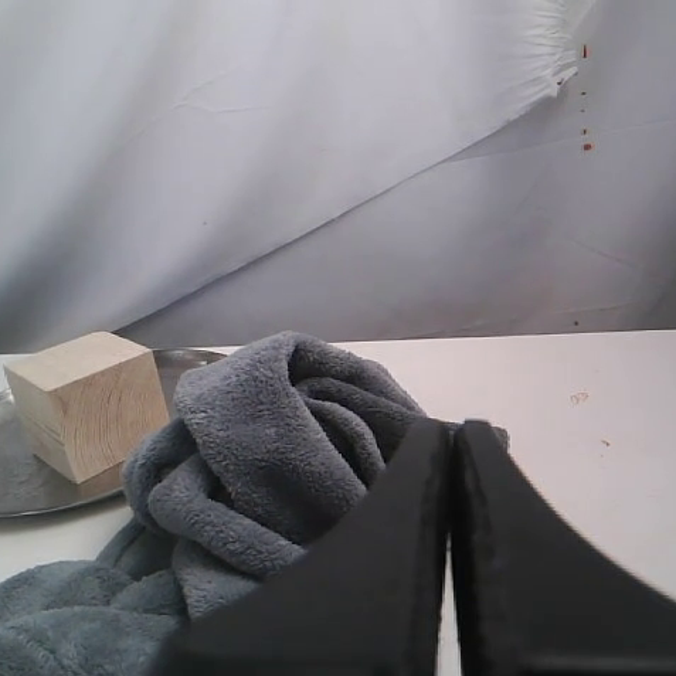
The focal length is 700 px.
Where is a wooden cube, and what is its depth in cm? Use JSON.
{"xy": [88, 396], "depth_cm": 52.0}
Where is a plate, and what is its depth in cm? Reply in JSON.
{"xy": [24, 488], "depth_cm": 52.5}
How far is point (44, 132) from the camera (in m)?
0.906
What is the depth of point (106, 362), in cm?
53.7
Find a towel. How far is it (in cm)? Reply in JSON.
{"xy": [286, 428], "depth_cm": 37.8}
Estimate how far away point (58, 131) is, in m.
0.905
